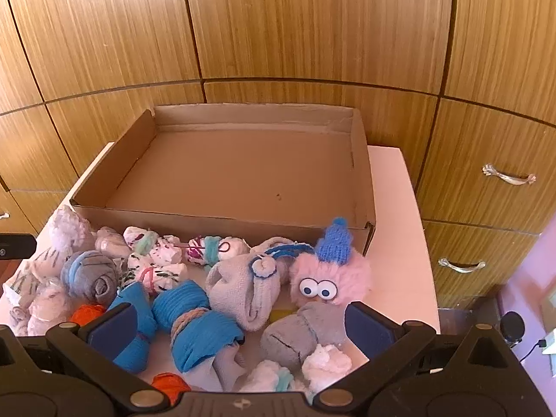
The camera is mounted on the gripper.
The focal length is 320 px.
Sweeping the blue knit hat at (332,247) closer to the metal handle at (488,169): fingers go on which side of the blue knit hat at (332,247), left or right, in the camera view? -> left
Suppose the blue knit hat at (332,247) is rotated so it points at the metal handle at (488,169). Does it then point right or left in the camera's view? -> right
